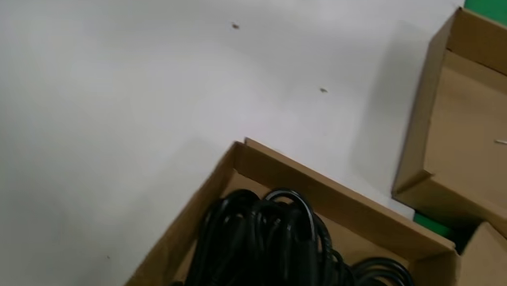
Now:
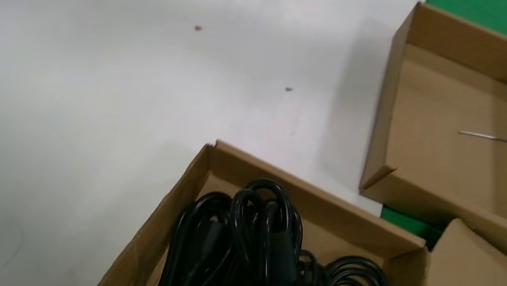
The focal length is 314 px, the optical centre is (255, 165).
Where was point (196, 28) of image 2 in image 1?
[233, 25]
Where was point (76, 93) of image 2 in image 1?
[118, 84]
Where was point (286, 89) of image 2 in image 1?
[320, 89]
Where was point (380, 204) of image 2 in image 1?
[412, 209]
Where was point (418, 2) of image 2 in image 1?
[459, 8]
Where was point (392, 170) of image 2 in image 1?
[430, 175]
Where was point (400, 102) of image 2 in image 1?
[435, 108]
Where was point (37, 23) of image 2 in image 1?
[84, 17]
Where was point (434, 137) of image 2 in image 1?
[469, 145]
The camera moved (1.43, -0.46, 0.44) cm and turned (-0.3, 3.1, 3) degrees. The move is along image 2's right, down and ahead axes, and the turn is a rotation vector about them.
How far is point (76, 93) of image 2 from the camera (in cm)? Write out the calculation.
Match in image 1: (118, 84)
Lens distortion: small
Without the rotation = (118, 84) rotated by (0.3, -3.1, -3) degrees = (93, 88)
Disparity in x = 93 − 76 = 17 px
Pixels from centre = 93 − 255 = -162 px
Depth = (focal length × move right − pixels from centre × move ahead) / disparity = (314 × 1.43 − (-162) × 0.44) / 17 = (449.02 − (-71.28)) / 17 = 520.3 / 17 = 30.6 cm
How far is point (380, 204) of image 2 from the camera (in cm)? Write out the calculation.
Match in image 1: (412, 209)
Lens distortion: small
Without the rotation = (412, 209) rotated by (0.3, -3.1, -3) degrees = (393, 199)
Disparity in x = 393 − 380 = 13 px
Pixels from centre = 393 − 255 = 138 px
Depth = (focal length × move right − pixels from centre × move ahead) / disparity = (314 × 1.43 − 138 × 0.44) / 13 = (449.02 − 60.72) / 13 = 388.3 / 13 = 29.9 cm
